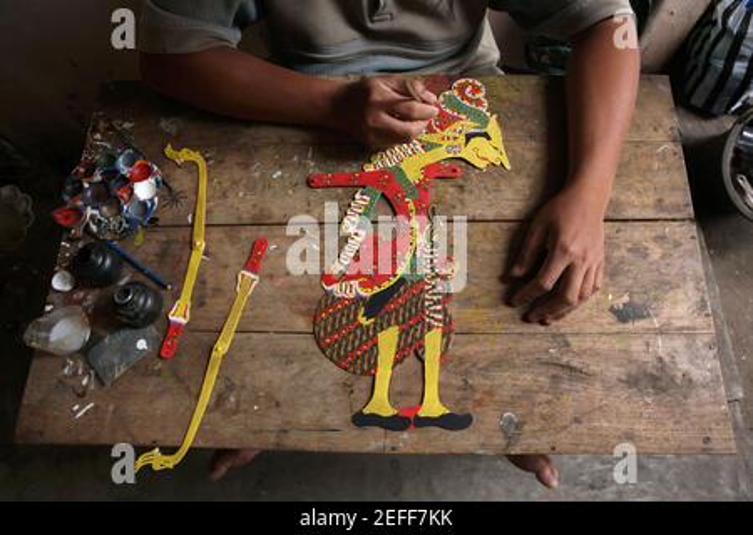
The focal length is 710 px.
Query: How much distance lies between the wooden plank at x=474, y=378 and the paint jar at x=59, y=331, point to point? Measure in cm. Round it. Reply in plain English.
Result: Straight-line distance, the wooden plank at x=474, y=378 to the paint jar at x=59, y=331: 56 cm.
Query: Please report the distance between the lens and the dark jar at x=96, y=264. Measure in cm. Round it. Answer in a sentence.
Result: The dark jar at x=96, y=264 sits 97 cm from the camera.
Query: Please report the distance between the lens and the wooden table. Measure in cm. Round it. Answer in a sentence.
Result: The wooden table has a depth from the camera of 95 cm.
